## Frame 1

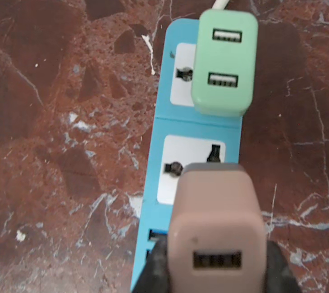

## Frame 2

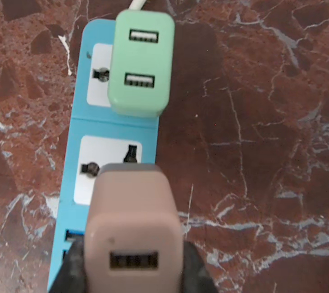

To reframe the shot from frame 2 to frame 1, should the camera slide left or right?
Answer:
Left.
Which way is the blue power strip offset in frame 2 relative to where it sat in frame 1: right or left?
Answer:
Left.
